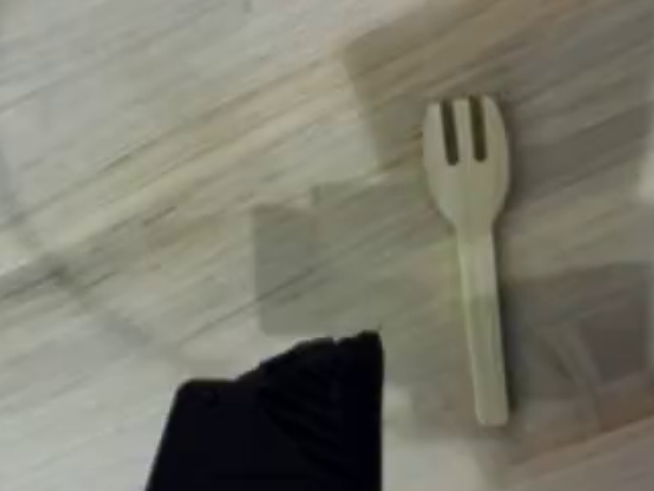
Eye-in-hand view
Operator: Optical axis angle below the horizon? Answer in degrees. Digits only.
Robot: 71
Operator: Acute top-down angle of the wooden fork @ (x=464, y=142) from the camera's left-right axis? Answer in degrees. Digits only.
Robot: 85
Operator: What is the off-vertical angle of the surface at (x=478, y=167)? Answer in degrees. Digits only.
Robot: 87
